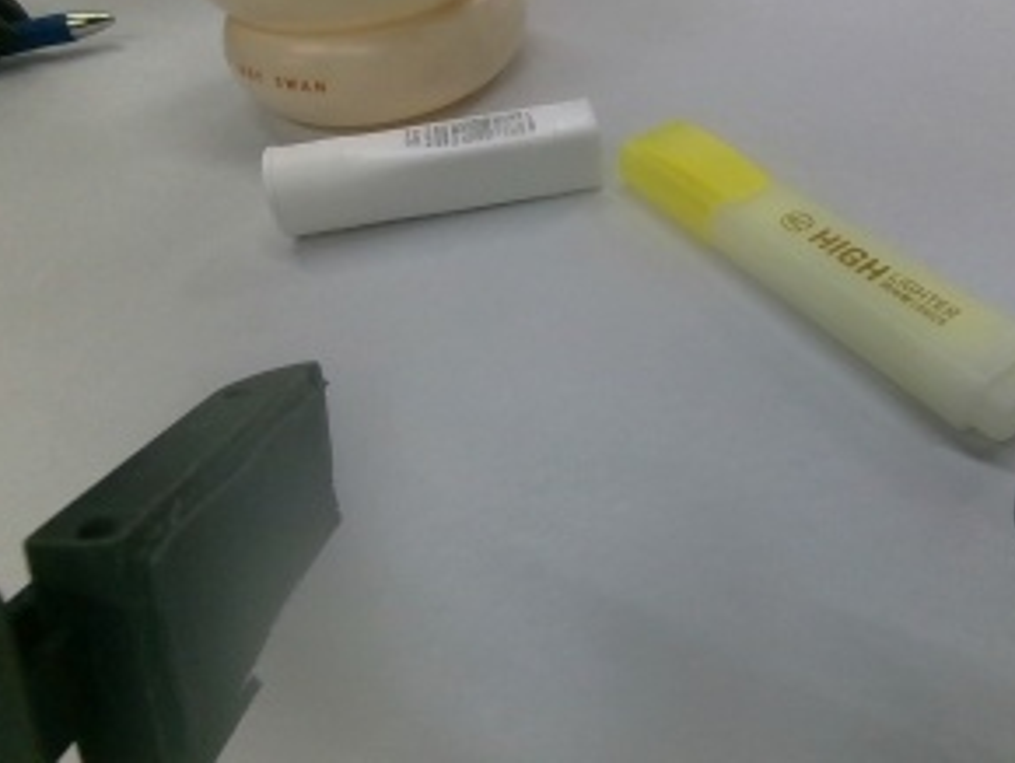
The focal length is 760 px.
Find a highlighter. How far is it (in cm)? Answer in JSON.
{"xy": [946, 348], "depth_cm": 14.4}
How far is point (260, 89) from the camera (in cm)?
23.7
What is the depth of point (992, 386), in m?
0.138
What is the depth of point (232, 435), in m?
0.073
